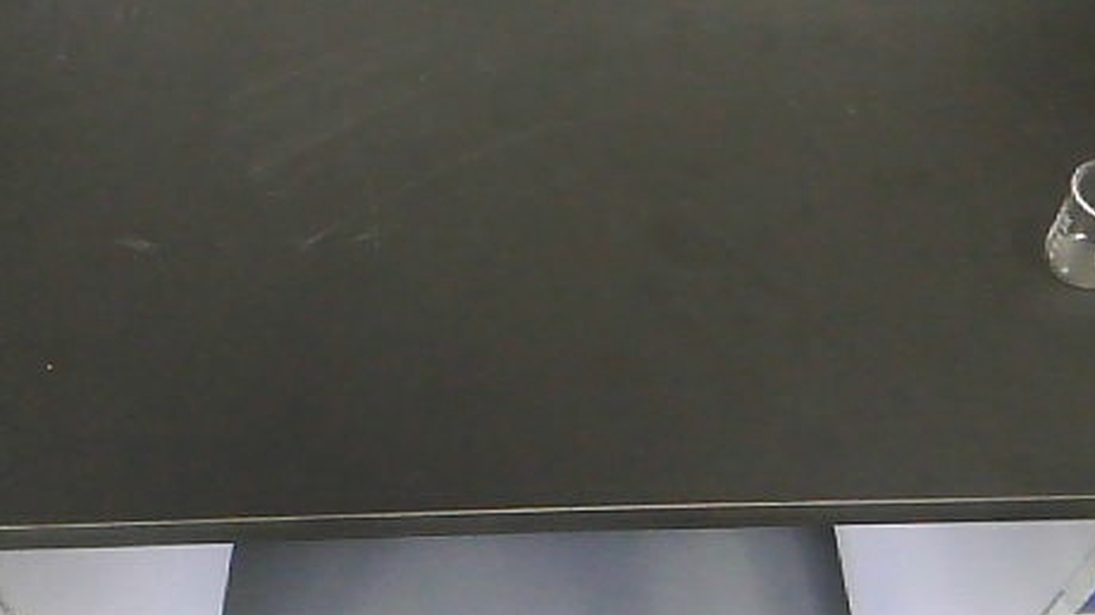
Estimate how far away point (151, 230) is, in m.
0.677
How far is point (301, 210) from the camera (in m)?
0.682
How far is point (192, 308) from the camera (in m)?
0.638
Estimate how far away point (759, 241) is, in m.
0.668
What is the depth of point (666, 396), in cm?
60.5
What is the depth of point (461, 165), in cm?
71.1
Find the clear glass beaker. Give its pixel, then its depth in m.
(1093, 239), 0.661 m
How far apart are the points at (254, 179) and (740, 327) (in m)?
0.299
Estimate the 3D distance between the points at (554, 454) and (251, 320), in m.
0.182
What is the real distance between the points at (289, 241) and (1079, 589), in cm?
53.4
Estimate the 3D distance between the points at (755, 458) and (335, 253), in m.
0.260
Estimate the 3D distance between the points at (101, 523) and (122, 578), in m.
0.397
